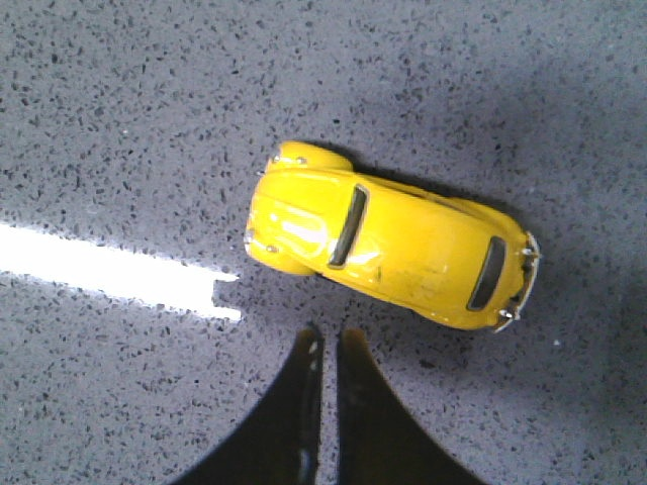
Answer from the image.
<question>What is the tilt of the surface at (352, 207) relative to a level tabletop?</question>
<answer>about 38°</answer>
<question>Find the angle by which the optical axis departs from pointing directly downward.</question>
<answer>about 3°</answer>
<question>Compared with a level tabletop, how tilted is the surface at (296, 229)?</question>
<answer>about 18°</answer>
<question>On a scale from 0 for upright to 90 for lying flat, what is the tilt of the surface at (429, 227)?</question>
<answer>about 78°</answer>
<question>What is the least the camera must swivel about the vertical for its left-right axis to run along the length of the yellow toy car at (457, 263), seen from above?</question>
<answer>about 19°</answer>
